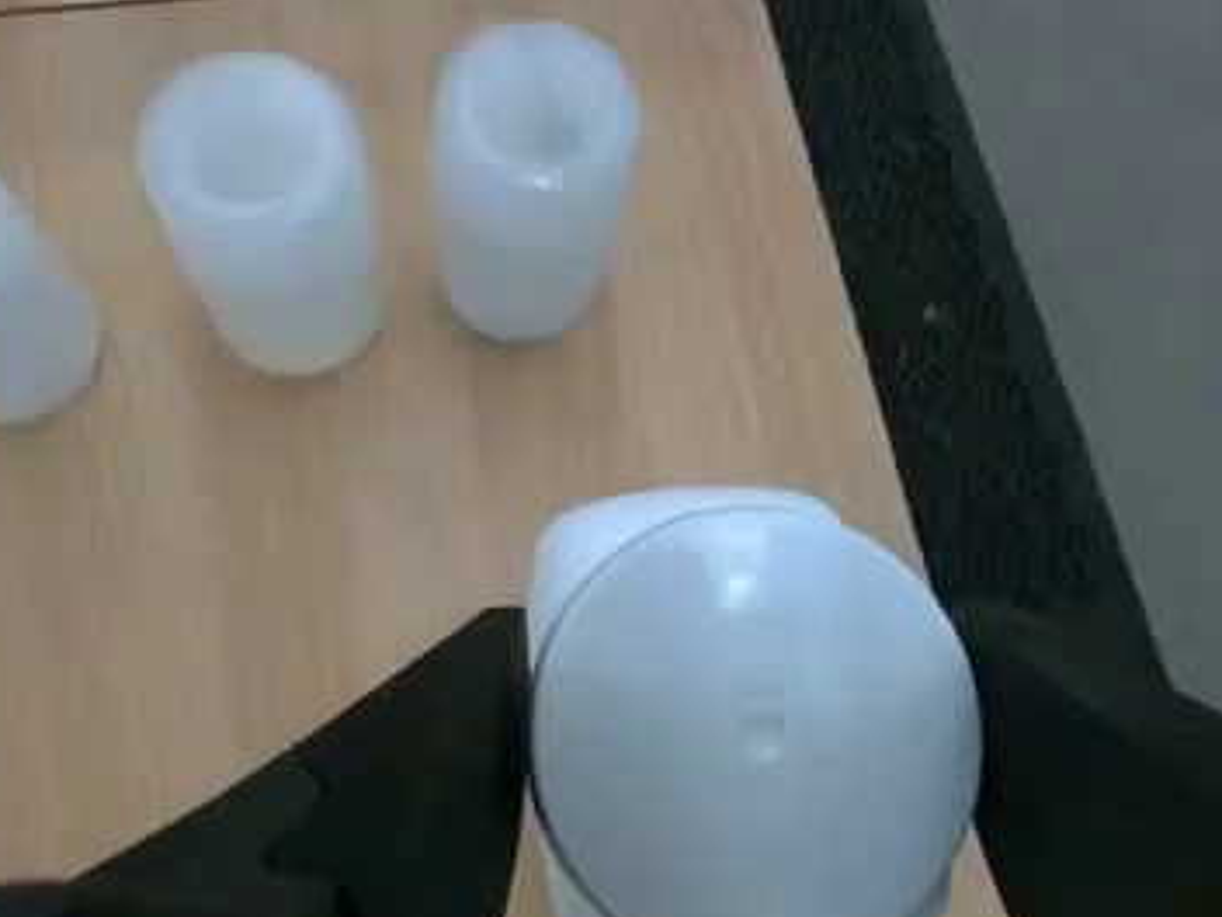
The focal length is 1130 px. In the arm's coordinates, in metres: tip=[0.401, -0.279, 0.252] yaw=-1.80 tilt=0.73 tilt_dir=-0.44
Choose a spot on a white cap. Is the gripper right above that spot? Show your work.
White cap: pixel (751, 679)
Spot straight below the gripper: (739, 656)
Offset right in the image: about -0.005 m
Offset up in the image: about -0.005 m
Image right, in the arm's axes = (cos(yaw), sin(yaw)) = (cos(-1.80), sin(-1.80)) = (-0.227, -0.974)
Image up, in the arm's axes = (-sin(yaw), cos(yaw)) = (0.974, -0.227)
Move = offset right * image right + offset up * image up = -0.005 * (-0.227, -0.974) + (-0.005) * (0.974, -0.227) = (-0.004, 0.006) m
New position = tip + move = (0.401, -0.279) + (-0.004, 0.006) = (0.397, -0.273) m
Length of the move = sqrt((-0.004)^2 + 0.006^2) = 0.007 m
Lined up (within 0.02 m)? 0.007 < 0.02, so yes
